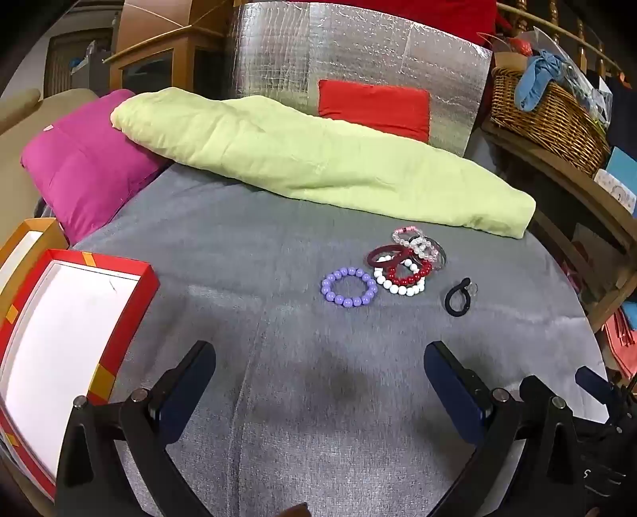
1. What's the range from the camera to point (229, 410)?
5.9 inches
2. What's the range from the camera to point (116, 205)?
12.2 inches
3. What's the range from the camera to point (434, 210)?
14.9 inches
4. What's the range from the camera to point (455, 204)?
14.7 inches
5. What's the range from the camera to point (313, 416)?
6.1 inches
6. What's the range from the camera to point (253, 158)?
13.2 inches
